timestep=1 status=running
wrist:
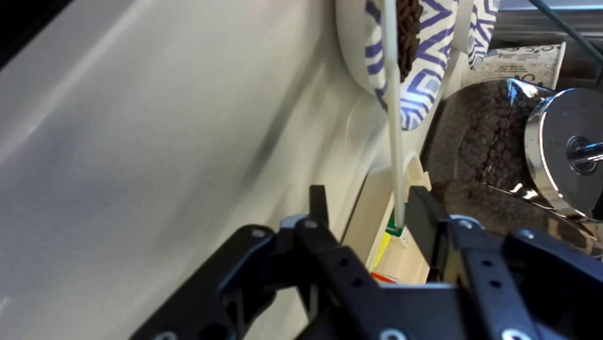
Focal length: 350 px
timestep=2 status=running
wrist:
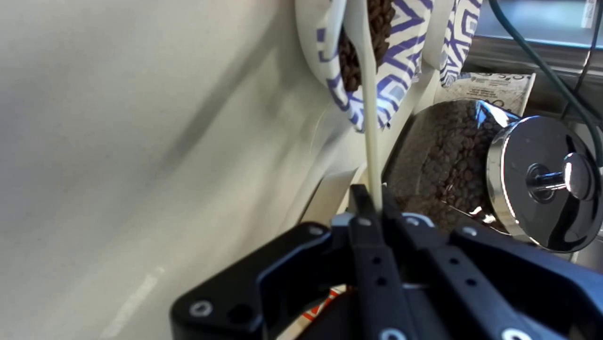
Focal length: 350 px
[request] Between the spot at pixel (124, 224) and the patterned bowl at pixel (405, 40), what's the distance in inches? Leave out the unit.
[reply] 8.4
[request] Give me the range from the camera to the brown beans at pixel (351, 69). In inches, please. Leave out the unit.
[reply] 8.5
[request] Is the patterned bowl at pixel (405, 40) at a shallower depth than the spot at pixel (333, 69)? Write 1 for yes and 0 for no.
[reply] 0
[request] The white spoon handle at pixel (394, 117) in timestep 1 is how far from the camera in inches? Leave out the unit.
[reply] 6.6
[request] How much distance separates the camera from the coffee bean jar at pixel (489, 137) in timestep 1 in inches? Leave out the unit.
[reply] 13.6
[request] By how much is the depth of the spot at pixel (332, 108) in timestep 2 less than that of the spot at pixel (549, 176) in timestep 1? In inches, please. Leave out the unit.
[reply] 2.6
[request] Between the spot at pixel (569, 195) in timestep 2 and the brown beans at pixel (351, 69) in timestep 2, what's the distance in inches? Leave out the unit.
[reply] 10.6
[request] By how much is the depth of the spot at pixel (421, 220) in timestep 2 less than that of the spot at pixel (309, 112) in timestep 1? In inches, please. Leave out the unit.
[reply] 2.1
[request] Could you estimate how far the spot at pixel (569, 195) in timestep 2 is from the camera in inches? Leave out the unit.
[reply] 13.2
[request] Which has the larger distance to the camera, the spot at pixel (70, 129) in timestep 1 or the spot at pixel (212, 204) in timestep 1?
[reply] spot at pixel (212, 204) in timestep 1
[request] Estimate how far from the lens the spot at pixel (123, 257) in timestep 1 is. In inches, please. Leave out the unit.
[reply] 4.4
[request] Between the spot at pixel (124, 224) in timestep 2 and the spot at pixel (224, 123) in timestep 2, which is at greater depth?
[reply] spot at pixel (224, 123) in timestep 2
